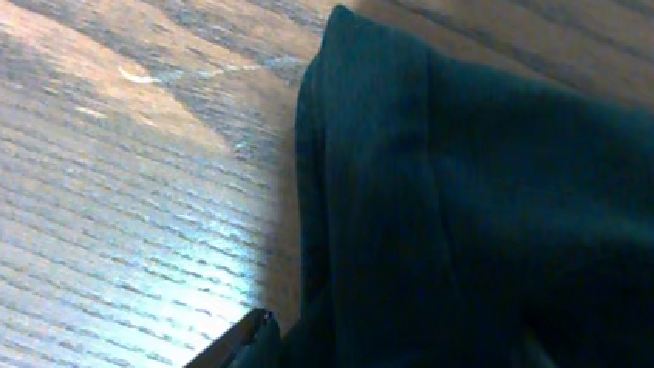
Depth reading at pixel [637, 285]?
4.1 inches.

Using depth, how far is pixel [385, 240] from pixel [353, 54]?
Somewhere around 1.6 inches.

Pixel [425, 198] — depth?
The depth is 4.2 inches.

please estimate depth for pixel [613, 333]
I'd say 4.2 inches.

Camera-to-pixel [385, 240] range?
That's 4.2 inches.

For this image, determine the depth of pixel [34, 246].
That's 4.6 inches.

